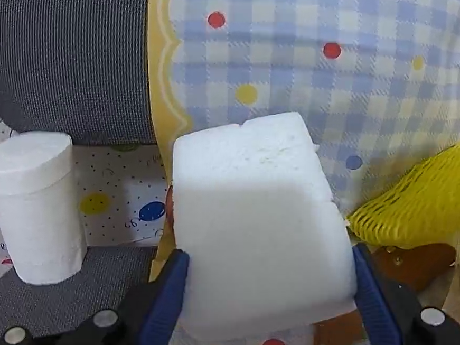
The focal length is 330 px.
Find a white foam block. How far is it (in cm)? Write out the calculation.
Location: (259, 221)
Endpoints: (175, 244), (338, 210)
Apparent size = √((338 − 175)² + (244 − 210)²) = 167 px
True size ≈ 6.5 cm
Depth = focal length × true size / apparent size = 330 × 6.5 / 167 = 12.8 cm
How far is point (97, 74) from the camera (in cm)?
20.6
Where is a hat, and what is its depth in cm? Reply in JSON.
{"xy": [443, 194], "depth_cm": 22.8}
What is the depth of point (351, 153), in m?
0.269
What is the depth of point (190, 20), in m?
0.202
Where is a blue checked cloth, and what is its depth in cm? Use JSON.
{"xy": [348, 30], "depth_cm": 21.2}
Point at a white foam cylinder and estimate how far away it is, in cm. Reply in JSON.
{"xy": [31, 204], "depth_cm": 17.8}
